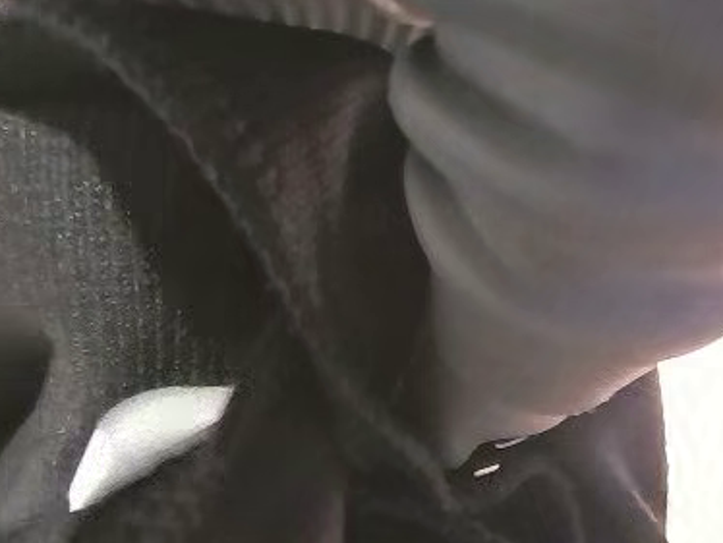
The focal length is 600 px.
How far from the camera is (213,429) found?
64 mm

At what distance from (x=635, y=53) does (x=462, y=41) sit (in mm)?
15

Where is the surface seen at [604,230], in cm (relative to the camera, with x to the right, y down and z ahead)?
(2.5, -0.4, 6.8)

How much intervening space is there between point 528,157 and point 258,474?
44 millimetres

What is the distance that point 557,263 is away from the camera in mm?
71

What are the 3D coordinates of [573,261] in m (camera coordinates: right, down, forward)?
(0.023, -0.001, 0.071)

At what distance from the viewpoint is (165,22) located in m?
0.070

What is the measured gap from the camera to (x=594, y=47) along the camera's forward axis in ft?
0.188

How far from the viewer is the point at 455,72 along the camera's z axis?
0.067m

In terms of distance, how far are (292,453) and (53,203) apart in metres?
0.040

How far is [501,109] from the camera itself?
0.065 metres

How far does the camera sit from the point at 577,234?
0.225ft

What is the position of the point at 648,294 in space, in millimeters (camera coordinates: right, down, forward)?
(32, 3, 73)

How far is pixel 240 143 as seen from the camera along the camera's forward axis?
0.067 meters

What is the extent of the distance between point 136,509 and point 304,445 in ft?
0.068

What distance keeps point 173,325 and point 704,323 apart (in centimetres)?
6.2

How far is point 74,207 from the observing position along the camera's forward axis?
2.65 inches
